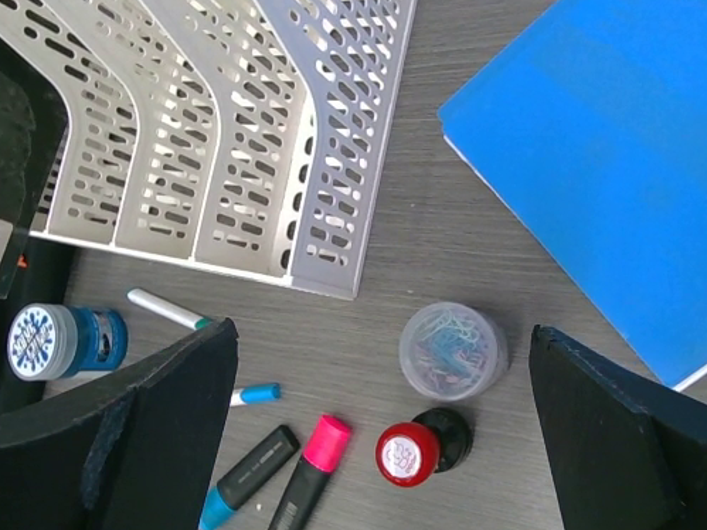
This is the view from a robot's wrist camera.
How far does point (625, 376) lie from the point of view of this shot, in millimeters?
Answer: around 101mm
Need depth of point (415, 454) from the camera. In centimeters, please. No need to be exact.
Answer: around 30cm
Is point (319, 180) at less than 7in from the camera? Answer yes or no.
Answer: no
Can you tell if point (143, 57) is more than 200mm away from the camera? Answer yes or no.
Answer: yes
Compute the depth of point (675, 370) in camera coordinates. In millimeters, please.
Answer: around 306mm
